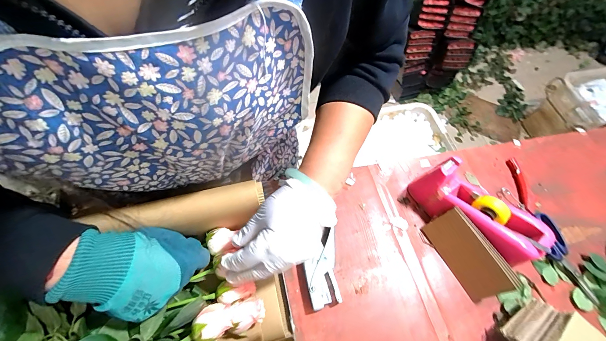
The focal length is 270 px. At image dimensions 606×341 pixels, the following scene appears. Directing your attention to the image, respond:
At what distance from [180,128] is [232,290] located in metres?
0.212

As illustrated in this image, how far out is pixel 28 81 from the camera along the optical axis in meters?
0.159

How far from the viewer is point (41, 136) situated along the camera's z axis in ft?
0.599

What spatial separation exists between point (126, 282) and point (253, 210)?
151mm

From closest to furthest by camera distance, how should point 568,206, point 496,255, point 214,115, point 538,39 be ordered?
point 214,115
point 496,255
point 568,206
point 538,39

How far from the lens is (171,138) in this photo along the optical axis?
0.733ft

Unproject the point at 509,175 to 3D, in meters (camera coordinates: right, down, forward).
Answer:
(0.427, 0.011, 0.558)

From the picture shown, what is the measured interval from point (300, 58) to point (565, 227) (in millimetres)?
616

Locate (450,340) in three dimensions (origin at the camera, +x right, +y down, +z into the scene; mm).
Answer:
(230, 265, 420)

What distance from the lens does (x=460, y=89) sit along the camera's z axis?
1660 millimetres

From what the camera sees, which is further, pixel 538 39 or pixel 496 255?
pixel 538 39

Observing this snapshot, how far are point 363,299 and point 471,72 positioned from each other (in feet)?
6.389

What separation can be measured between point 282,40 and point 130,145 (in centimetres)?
15.5

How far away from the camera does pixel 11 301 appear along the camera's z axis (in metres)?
0.302

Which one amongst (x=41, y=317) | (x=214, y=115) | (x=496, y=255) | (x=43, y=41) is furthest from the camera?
(x=496, y=255)

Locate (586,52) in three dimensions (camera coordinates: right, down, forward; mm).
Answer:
(2017, -837, 1912)

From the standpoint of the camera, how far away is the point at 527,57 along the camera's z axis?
193.0 centimetres

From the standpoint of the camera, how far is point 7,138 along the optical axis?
6.78 inches

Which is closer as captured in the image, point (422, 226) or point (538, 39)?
point (422, 226)

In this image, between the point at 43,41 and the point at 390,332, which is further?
the point at 390,332

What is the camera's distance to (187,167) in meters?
0.279

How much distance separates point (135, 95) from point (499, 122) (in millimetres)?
1922

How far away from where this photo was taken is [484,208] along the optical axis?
43.5 cm
